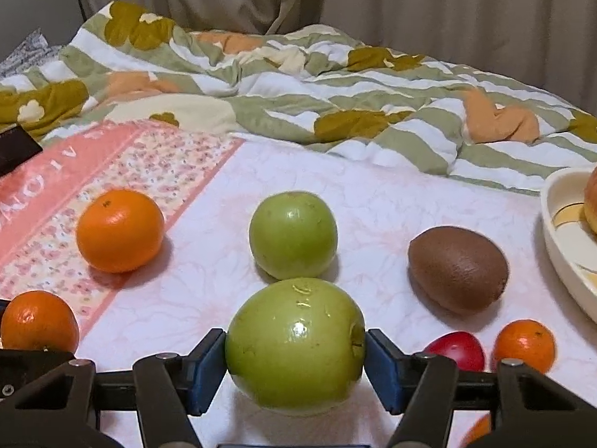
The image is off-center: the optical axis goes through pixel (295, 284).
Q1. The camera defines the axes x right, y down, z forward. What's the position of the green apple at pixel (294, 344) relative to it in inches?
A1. [0.0, 1.2, 4.6]

